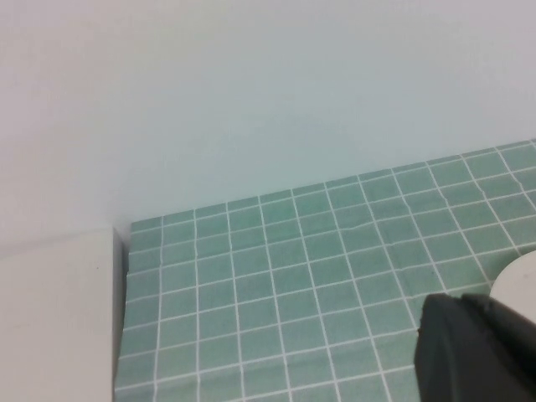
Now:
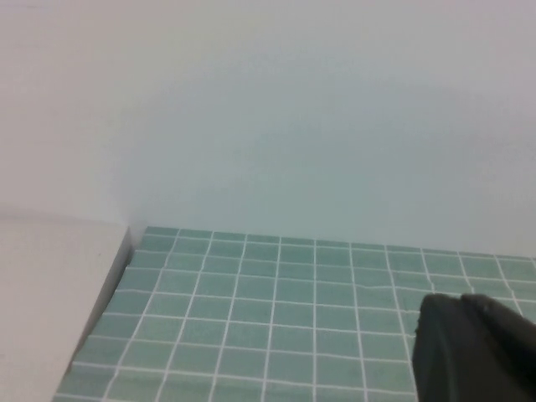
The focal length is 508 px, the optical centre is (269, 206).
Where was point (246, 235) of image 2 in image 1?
[226, 204]
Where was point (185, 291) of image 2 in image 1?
[188, 285]
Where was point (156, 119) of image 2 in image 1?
[101, 133]
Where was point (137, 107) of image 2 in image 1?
[79, 128]
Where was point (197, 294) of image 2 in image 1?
[200, 284]
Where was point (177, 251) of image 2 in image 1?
[168, 242]
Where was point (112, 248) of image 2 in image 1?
[107, 258]
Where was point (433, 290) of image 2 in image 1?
[411, 214]
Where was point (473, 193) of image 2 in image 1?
[428, 108]
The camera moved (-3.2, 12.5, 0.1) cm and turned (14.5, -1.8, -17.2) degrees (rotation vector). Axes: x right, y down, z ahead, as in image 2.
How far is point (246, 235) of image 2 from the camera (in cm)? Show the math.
Match in image 1: (226, 204)
Lens distortion: small
Without the rotation = (226, 204) rotated by (-14.5, 1.8, 17.2) degrees = (224, 322)
Parallax in y = 322 - 235 = 87 px
Pixels from centre = 322 - 206 = 116 px
Depth = (focal length · move down - pixels from centre · move ahead) / parallax = (508 · 12.5 - 116 · 0.1) / 87 = (6350 - 11.6) / 87 = 6338.4 / 87 = 72.9 cm
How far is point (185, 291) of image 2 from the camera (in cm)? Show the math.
Match in image 1: (188, 285)
Lens distortion: small
Without the rotation = (188, 285) rotated by (-14.5, 1.8, 17.2) degrees = (158, 394)
Parallax in y = 394 - 291 = 103 px
Pixels from centre = 394 - 206 = 188 px
Depth = (focal length · move down - pixels from centre · move ahead) / parallax = (508 · 12.5 - 188 · 0.1) / 103 = (6350 - 18.8) / 103 = 6331.2 / 103 = 61.5 cm
